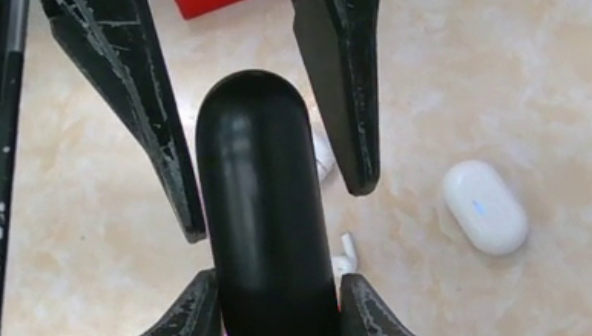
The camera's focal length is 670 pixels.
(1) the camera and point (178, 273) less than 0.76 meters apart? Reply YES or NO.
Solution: YES.
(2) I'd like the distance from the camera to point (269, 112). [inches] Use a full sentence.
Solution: In camera coordinates, point (269, 112) has a depth of 5.2 inches.
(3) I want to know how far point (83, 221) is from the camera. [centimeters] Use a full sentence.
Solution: Along the camera's viewing axis, point (83, 221) is 47.6 centimeters out.
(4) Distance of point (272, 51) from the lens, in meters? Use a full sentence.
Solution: In this image, the depth of point (272, 51) is roughly 0.505 meters.
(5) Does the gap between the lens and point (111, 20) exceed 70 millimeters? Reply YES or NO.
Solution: YES.
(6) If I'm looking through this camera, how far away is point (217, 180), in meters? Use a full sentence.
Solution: Measured from the camera, point (217, 180) is 0.132 meters away.
